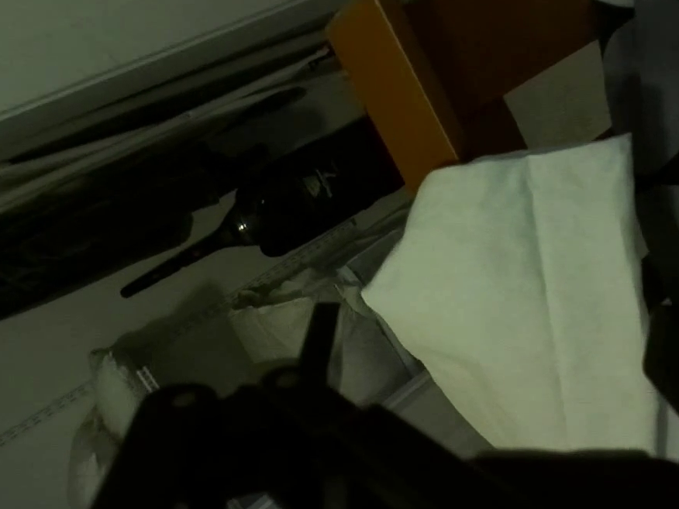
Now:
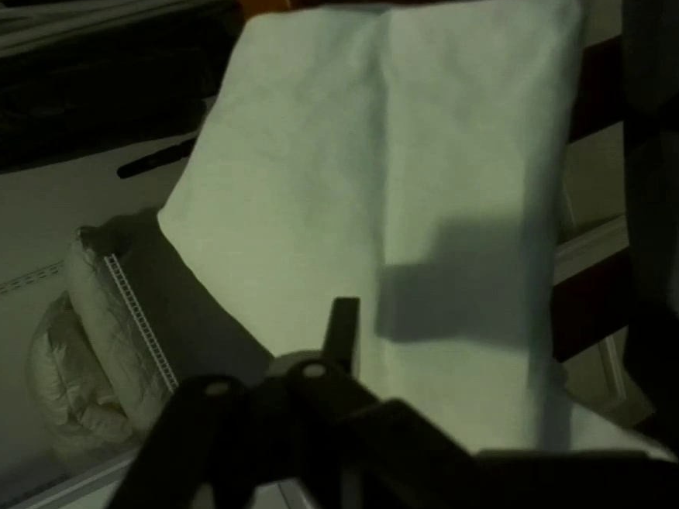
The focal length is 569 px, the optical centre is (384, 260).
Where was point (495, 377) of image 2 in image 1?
[623, 334]
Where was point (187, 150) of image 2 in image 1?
[184, 260]
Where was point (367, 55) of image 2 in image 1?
[518, 179]
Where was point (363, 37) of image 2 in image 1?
[516, 171]
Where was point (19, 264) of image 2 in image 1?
[38, 399]
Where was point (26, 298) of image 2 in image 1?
[49, 432]
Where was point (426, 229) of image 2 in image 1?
[568, 263]
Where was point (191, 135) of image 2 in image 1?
[184, 246]
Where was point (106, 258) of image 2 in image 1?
[139, 372]
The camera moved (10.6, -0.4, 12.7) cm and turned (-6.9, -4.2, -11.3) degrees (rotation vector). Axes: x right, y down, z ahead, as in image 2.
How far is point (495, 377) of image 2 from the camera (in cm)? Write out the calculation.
Match in image 1: (623, 334)
Lens distortion: small
With the camera's turn undone = (623, 334) rotated by (6.9, 4.2, 11.3) degrees = (657, 317)
Disparity in x = 657 - 495 = 162 px
Pixels from centre = 657 - 384 = 273 px
Depth = (focal length * move right - pixels from centre * move ahead) / disparity = (569 * 10.6 - 273 * 12.7) / 162 = (6031.4 - 3467.1) / 162 = 2564.3 / 162 = 15.8 cm
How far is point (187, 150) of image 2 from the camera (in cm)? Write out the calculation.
Match in image 1: (184, 260)
Lens distortion: small
With the camera's turn undone = (184, 260) rotated by (6.9, 4.2, 11.3) degrees = (238, 157)
Disparity in x = 238 - 187 = 51 px
Pixels from centre = 238 - 384 = -146 px
Depth = (focal length * move right - pixels from centre * move ahead) / disparity = (569 * 10.6 - (-146) * 12.7) / 51 = (6031.4 - (-1854.2)) / 51 = 7885.6 / 51 = 154.6 cm
